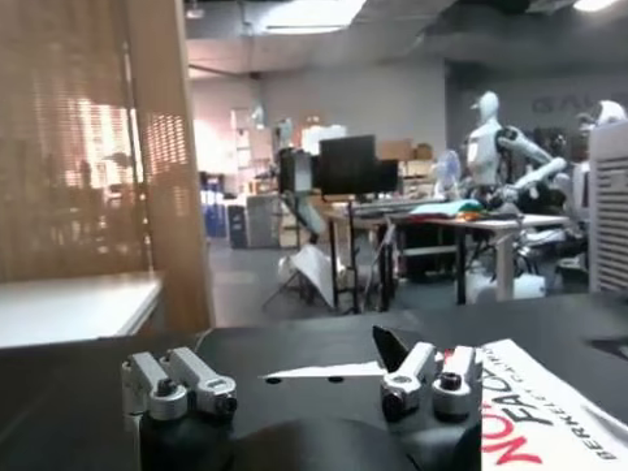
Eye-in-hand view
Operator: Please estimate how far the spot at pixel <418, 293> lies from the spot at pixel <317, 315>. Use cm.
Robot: About 97.3 centimeters apart.
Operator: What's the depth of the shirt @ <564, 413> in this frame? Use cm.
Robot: Depth: 41.7 centimeters.
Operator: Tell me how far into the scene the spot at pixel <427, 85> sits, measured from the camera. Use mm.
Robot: The depth is 7236 millimeters.
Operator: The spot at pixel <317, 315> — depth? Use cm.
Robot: It's 333.2 centimeters away.
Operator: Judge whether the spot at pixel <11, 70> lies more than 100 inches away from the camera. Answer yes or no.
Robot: No.
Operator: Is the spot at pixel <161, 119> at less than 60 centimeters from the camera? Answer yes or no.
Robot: No.
